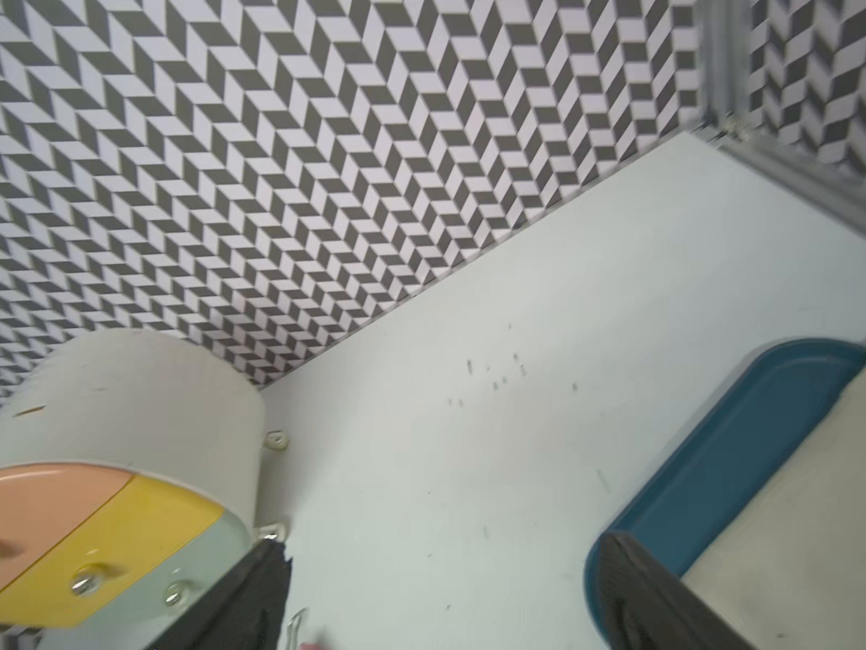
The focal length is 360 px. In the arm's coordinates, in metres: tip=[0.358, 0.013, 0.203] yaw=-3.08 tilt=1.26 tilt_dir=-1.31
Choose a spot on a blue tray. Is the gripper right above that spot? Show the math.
Blue tray: at (716, 467)
Spot straight below the gripper: (593, 632)
Gap right in the picture ≈ 0.095 m
Gap up in the picture ≈ 0.070 m
Picture right, in the arm's axes = (cos(yaw), sin(yaw)) = (cos(-3.08), sin(-3.08)) = (-0.998, -0.062)
Picture up, in the arm's axes = (-sin(yaw), cos(yaw)) = (0.062, -0.998)
Move = gap right × picture right + gap up × picture up = 0.095 × (-0.998, -0.062) + 0.070 × (0.062, -0.998) = (-0.090, -0.076) m
Target = tip + move = (0.358, 0.013) + (-0.090, -0.076) = (0.268, -0.063) m
Distance to move = √((-0.090)² + (-0.076)²) = 0.118 m
Lined up (within 0.02 m)? 0.118 ≥ 0.02, so no
